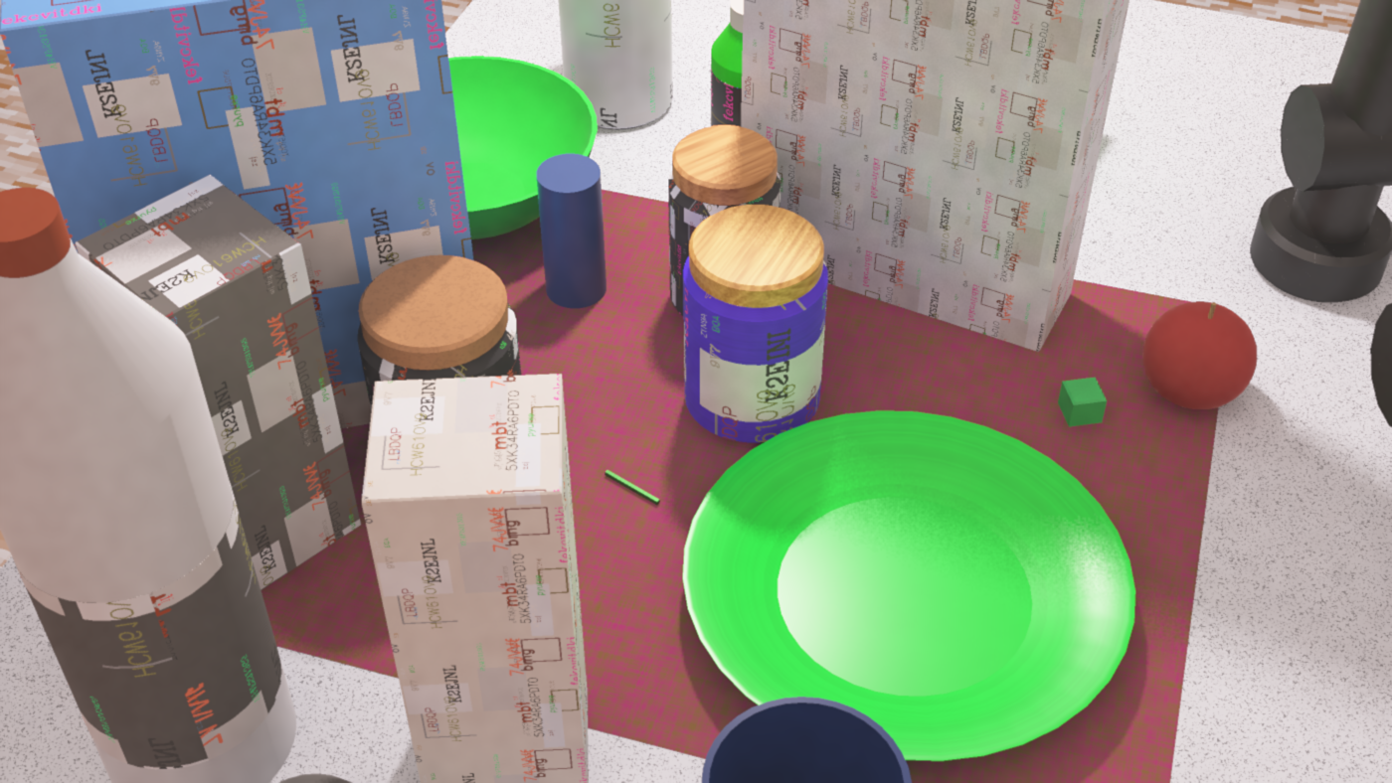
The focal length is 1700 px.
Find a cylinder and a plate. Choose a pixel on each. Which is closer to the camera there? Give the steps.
Cylinder: pixel (572, 230), depth ~ 97.0 cm
Plate: pixel (912, 580), depth ~ 85.7 cm
Comparison: 85.7 < 97.0
Closer to the camera: plate
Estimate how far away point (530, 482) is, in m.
0.623
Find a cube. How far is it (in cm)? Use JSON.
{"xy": [1082, 401], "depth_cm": 92.7}
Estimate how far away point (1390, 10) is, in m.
0.887
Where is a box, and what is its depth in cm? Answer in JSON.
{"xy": [246, 360], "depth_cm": 76.8}
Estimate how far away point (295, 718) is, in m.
0.802
